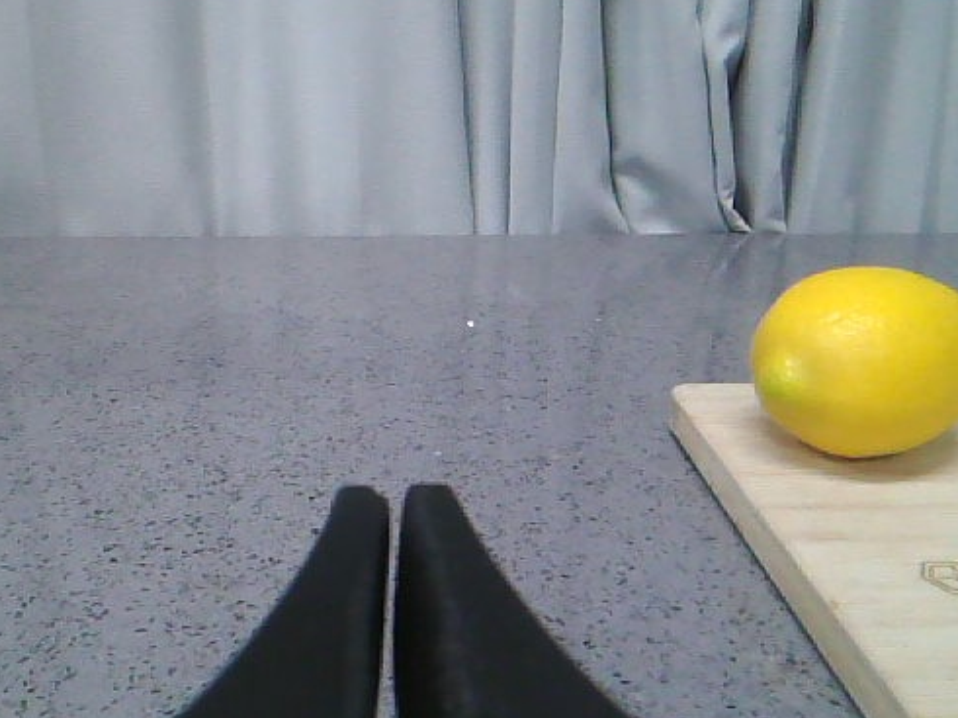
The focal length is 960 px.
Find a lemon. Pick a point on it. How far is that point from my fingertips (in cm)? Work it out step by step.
Where the fingertips would meet: pixel (392, 553), depth ~ 11.6 cm
Lemon: pixel (867, 360), depth ~ 31.0 cm
Ahead = object depth - fingertip depth = 31.0 - 11.6 = 19.4 cm
Right of the fingertips ~ 15.1 cm
Down from the fingertips ~ -0.7 cm
Distance = sqrt(ahead**2 + right**2 + down**2) = sqrt(19.4**2 + 15.1**2 + (-0.7)**2) = 24.6 cm
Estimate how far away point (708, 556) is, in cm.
31.4
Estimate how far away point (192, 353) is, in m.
0.493
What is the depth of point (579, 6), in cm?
66.8
